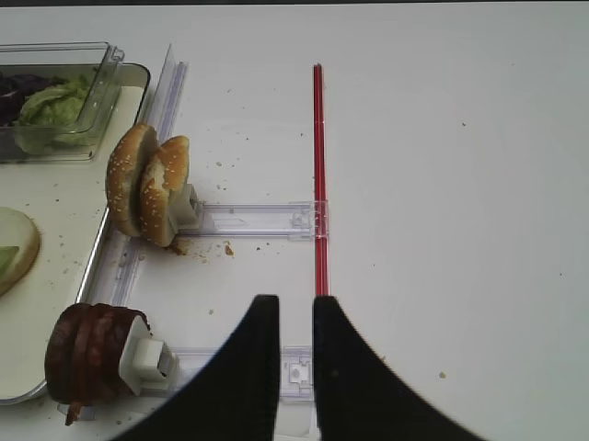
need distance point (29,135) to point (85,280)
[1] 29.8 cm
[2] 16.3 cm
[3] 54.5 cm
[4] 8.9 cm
2
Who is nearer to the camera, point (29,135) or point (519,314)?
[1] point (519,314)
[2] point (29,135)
1
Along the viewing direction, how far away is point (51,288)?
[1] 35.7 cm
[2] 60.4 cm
1
